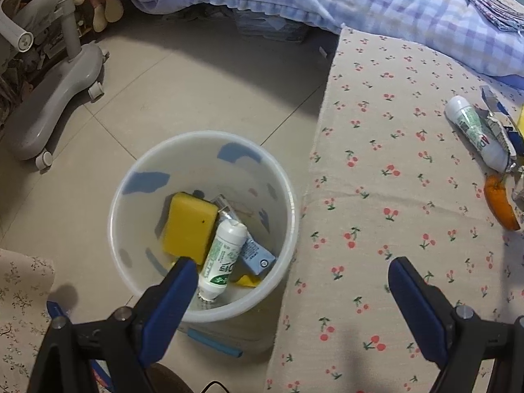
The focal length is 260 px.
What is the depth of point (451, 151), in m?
0.244
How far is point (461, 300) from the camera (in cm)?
17.4
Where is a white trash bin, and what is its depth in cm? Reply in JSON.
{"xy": [179, 163], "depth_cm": 26.7}
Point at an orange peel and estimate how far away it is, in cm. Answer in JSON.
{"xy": [499, 207], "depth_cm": 20.5}
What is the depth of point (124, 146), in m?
0.596
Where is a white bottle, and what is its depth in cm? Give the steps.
Position in the image: (224, 258)
Edges: (207, 255), (234, 265)
Apparent size = √((234 − 207)² + (265 − 255)²) = 29 px
True size ≈ 3.5 cm
Distance from the camera = focal length × true size ÷ apparent size = 260 × 3.5 ÷ 29 = 31.4 cm
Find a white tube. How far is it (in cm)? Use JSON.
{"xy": [474, 132], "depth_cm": 23.3}
